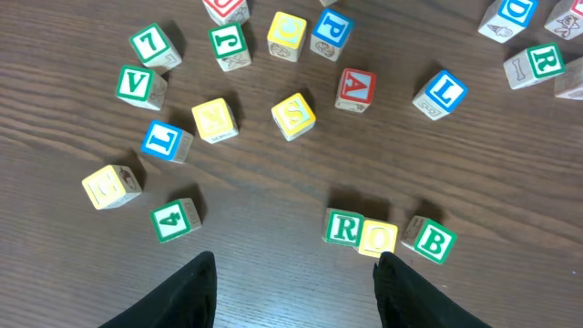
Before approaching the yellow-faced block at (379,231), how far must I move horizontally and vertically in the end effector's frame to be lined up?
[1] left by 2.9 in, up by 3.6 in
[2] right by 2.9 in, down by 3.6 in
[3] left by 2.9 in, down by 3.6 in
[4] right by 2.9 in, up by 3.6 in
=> 2
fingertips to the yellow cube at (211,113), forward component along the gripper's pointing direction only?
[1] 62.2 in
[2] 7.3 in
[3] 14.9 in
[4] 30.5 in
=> 2
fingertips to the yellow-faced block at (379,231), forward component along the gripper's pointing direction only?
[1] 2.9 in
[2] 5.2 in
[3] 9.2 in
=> 2
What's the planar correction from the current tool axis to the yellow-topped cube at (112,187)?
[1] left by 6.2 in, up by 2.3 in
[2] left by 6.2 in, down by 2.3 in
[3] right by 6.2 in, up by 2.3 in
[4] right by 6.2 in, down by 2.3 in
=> 2
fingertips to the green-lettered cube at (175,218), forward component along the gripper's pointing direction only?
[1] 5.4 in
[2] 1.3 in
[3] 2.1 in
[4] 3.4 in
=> 1
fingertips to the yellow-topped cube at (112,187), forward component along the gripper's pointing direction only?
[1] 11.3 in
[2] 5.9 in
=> 2
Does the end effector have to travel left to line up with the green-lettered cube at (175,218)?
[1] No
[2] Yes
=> 2
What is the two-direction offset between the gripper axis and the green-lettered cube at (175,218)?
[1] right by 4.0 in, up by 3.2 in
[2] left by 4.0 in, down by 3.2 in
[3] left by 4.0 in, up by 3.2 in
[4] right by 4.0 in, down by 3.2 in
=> 2
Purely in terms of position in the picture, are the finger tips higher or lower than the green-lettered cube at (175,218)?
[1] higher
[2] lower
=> 2
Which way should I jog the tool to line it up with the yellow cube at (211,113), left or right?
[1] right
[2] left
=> 2
